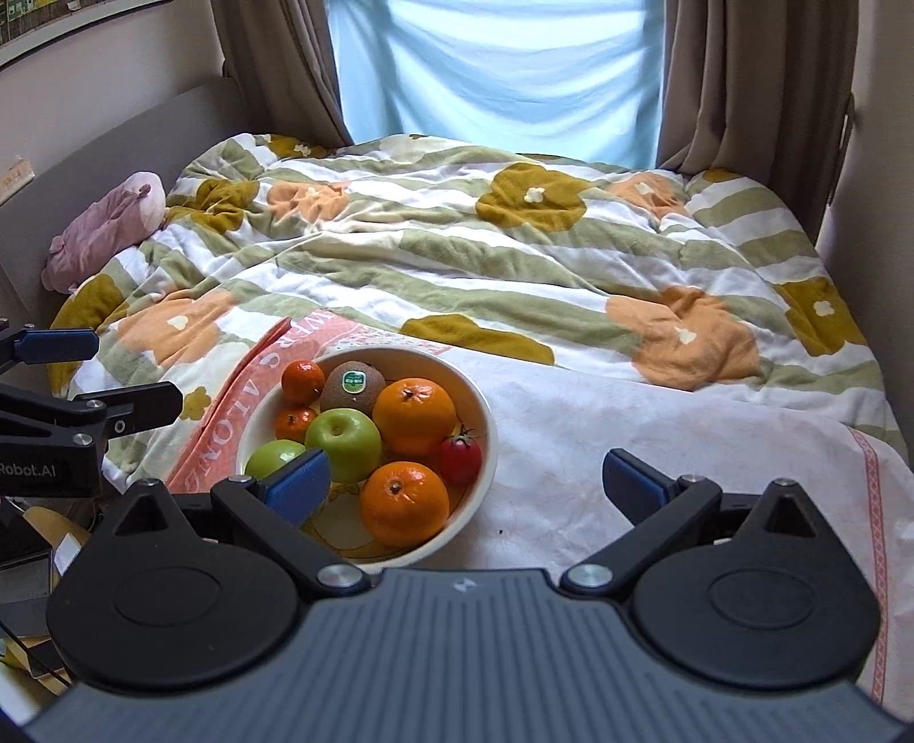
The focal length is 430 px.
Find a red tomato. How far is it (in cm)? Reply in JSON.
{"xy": [458, 452], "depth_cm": 29.0}
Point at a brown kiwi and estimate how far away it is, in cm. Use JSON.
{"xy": [353, 385], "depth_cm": 32.7}
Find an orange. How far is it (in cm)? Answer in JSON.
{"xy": [404, 506], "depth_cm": 24.9}
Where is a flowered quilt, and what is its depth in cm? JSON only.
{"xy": [655, 277], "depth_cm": 73.6}
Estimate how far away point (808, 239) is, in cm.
76.4
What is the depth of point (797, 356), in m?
0.59
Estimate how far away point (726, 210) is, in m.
0.89
